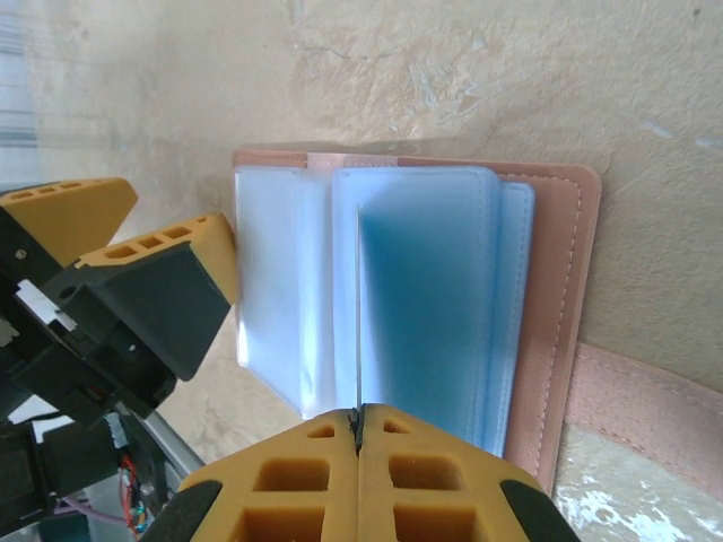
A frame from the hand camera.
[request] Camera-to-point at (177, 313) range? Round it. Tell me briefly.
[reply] I'd estimate 17 cm.
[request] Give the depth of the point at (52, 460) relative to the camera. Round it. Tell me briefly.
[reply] It's about 38 cm away.
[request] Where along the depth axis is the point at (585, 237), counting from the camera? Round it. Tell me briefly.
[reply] 10 cm from the camera.
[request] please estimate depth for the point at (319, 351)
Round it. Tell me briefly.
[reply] About 17 cm.
